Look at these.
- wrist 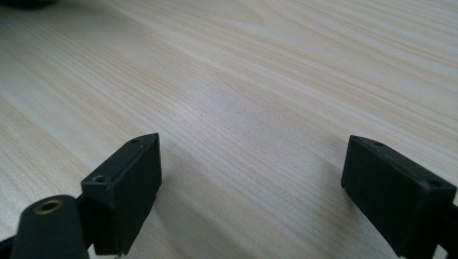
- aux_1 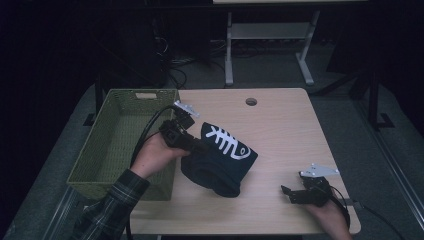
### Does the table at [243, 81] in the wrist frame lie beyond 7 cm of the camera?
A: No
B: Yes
B

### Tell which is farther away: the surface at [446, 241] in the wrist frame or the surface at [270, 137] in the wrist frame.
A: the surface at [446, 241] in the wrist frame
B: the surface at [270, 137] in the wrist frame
B

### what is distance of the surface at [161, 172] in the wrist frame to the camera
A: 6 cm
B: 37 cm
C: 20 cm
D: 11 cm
D

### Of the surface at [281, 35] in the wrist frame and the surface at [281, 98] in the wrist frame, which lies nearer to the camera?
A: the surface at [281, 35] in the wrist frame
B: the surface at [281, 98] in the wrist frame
B

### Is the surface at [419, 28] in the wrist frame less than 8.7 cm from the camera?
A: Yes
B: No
B

